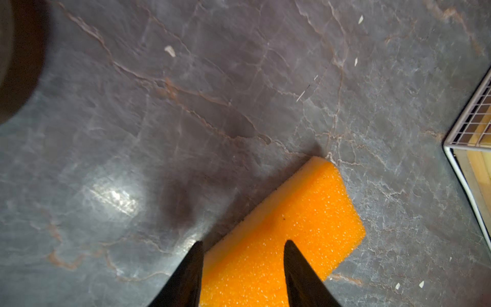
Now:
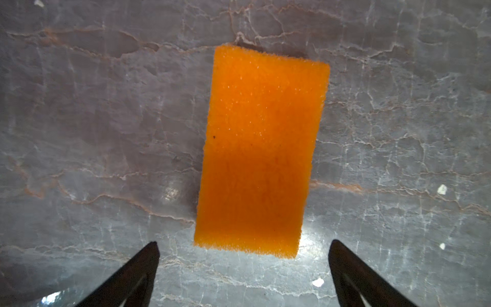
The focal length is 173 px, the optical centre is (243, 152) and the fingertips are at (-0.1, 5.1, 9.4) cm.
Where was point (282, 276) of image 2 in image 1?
out of view
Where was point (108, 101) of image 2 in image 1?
[206, 175]
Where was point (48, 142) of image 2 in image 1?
[114, 203]
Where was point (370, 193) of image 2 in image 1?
[365, 286]
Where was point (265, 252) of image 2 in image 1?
out of view
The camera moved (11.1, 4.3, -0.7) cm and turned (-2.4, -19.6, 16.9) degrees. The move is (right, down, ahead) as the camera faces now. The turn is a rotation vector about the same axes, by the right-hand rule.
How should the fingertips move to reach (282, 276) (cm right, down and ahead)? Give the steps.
Same point in image 1: out of view, so can't triangulate
Depth ≈ 13.7 cm
Right of the camera ≈ 3.1 cm
Down from the camera ≈ 9.2 cm
Offset = (right, down, depth) − fingertips = (3.1, 9.2, 13.7) − (-0.1, 5.1, 9.4) = (3.2, 4.1, 4.3) cm
Is that point where the fingertips would close? no
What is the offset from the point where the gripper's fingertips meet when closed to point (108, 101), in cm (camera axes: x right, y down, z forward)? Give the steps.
Same point in image 1: (206, 175)
Lens distortion: small
Without the rotation = (206, 175) rotated by (2.4, 19.6, -16.9) degrees = (272, 168)
Shift in x = 272 − 108 = 164 px
Pixels from centre = 272 − 243 = 29 px
Depth = (focal length × move right − pixels from centre × move ahead) / shift = (173 × 11.1 − 29 × (-0.7)) / 164 = (1920.3 − (-20.3)) / 164 = 1940.6 / 164 = 11.8 cm
Right of the camera ≈ -9.2 cm
Down from the camera ≈ -3.3 cm
Offset = (right, down, depth) − fingertips = (-9.2, -3.3, 11.8) − (-0.1, 5.1, 9.4) = (-9.1, -8.4, 2.4) cm
Is that point where the fingertips would close? no
